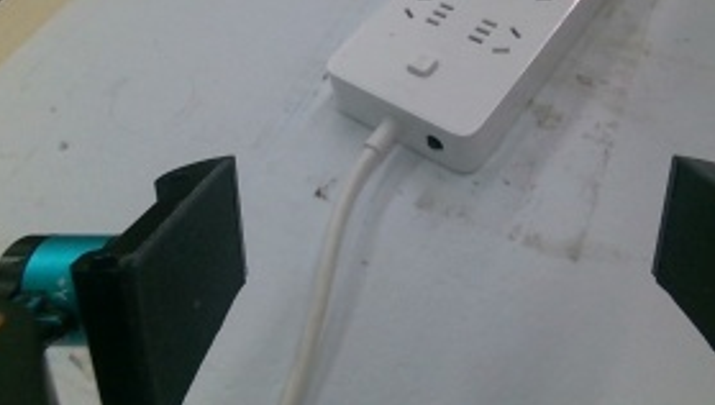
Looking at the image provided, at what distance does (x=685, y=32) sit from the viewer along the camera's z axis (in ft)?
0.92

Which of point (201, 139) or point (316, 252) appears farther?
point (201, 139)

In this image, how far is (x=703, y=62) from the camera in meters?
0.27

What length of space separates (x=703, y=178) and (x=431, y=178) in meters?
0.17

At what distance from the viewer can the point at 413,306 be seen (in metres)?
0.23

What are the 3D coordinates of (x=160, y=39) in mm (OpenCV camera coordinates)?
(-122, -102, 350)

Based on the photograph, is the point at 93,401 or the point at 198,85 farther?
the point at 198,85

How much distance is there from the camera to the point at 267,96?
30.8 centimetres

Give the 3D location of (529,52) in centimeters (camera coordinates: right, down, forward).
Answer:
(8.0, -7.0, 25.1)

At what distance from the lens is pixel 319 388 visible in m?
0.21

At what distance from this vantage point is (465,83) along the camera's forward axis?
0.811 feet

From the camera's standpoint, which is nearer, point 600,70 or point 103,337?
point 103,337

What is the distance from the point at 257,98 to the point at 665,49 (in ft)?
0.72

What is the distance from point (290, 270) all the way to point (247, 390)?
5.2 centimetres

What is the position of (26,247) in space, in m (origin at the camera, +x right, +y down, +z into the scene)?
(-0.048, 0.006, 0.085)

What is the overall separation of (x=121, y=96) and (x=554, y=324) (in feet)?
0.87

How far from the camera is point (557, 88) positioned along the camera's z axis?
27.4cm

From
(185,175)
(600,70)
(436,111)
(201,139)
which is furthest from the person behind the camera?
(201,139)

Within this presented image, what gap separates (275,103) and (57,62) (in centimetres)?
15.4

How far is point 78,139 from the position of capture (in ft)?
1.03

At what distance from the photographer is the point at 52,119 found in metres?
0.33

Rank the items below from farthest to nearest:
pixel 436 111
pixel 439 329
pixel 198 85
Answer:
pixel 198 85
pixel 436 111
pixel 439 329

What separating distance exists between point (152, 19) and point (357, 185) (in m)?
0.20
